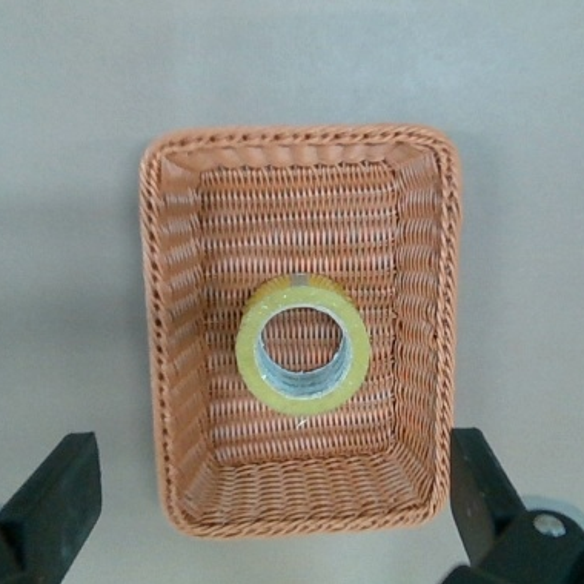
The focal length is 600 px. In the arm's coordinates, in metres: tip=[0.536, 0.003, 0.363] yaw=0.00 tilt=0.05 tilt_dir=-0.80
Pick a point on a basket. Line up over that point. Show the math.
Basket: pixel (251, 205)
Spot straight below the gripper: (283, 231)
Gap right in the image: about -0.027 m
Gap up in the image: about 0.023 m
Image right, in the arm's axes = (cos(yaw), sin(yaw)) = (cos(0.00), sin(0.00)) = (1.000, 0.000)
Image up, in the arm's axes = (-sin(yaw), cos(yaw)) = (0.000, 1.000)
Move = gap right * image right + gap up * image up = -0.027 * (1.000, 0.000) + 0.023 * (0.000, 1.000) = (-0.027, 0.023) m
New position = tip + move = (0.536, 0.003) + (-0.027, 0.023) = (0.509, 0.026) m
Distance to move = sqrt((-0.027)^2 + 0.023^2) = 0.035 m
Already lined up (within 0.02 m)? 0.035 >= 0.02, so no
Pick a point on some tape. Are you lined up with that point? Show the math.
Tape: pixel (298, 394)
Spot straight below the gripper: (283, 231)
Gap right in the image: about 0.011 m
Gap up in the image: about -0.133 m
Image right, in the arm's axes = (cos(yaw), sin(yaw)) = (cos(0.00), sin(0.00)) = (1.000, 0.000)
Image up, in the arm's axes = (-sin(yaw), cos(yaw)) = (0.000, 1.000)
Move = gap right * image right + gap up * image up = 0.011 * (1.000, 0.000) + (-0.133) * (0.000, 1.000) = (0.011, -0.133) m
New position = tip + move = (0.536, 0.003) + (0.011, -0.133) = (0.547, -0.130) m
Distance to move = sqrt(0.011^2 + (-0.133)^2) = 0.133 m
Lined up (within 0.02 m)? 0.133 >= 0.02, so no
